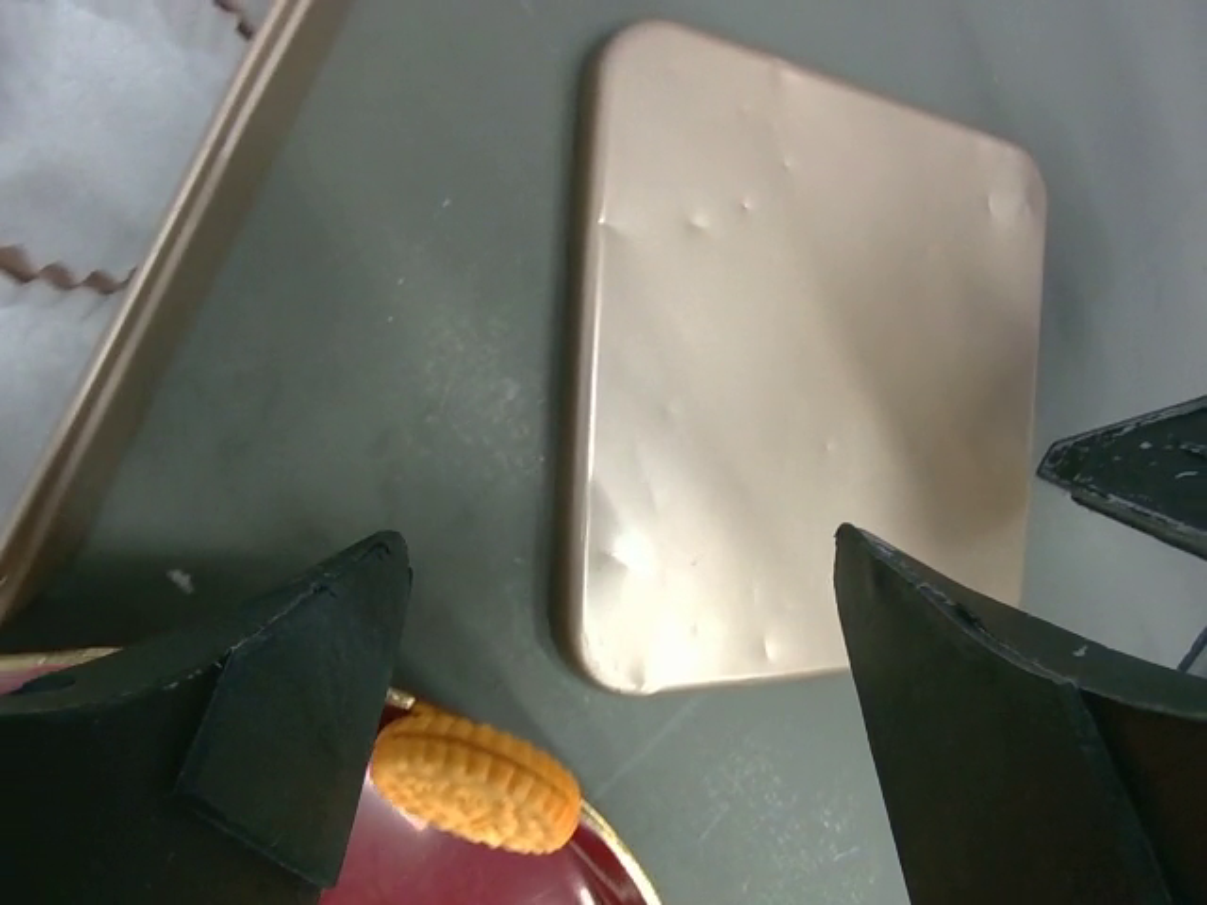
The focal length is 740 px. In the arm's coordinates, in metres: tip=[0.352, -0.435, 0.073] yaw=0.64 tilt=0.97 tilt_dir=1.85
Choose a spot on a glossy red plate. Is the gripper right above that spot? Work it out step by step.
Glossy red plate: at (400, 858)
Where the gripper would land: (532, 529)
Gap right in the picture ≈ -0.034 m
Gap up in the picture ≈ -0.079 m
Picture right, in the arm's axes = (cos(yaw), sin(yaw)) = (cos(0.64), sin(0.64)) = (0.802, 0.597)
Picture up, in the arm's axes = (-sin(yaw), cos(yaw)) = (-0.597, 0.802)
Move = gap right × picture right + gap up × picture up = -0.034 × (0.802, 0.597) + (-0.079) × (-0.597, 0.802) = (0.020, -0.084) m
Target = tip + move = (0.352, -0.435) + (0.020, -0.084) = (0.372, -0.519) m
Distance to move = √(0.020² + (-0.084)²) = 0.086 m
Lined up (within 0.02 m)? 0.086 ≥ 0.02, so no
